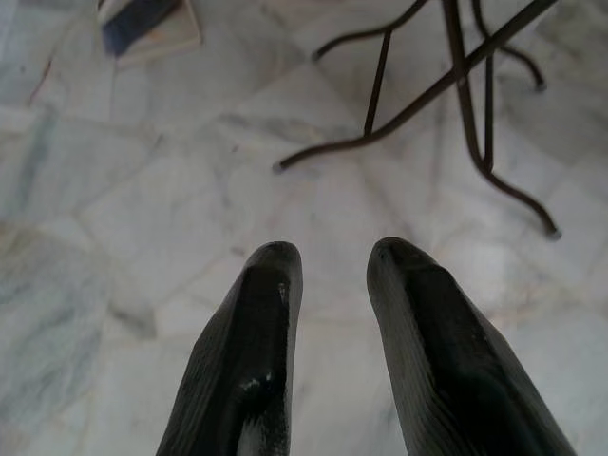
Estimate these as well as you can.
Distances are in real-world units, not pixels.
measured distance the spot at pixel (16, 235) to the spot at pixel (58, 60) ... 0.563 m
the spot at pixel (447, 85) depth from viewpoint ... 0.618 m
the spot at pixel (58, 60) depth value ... 1.108 m
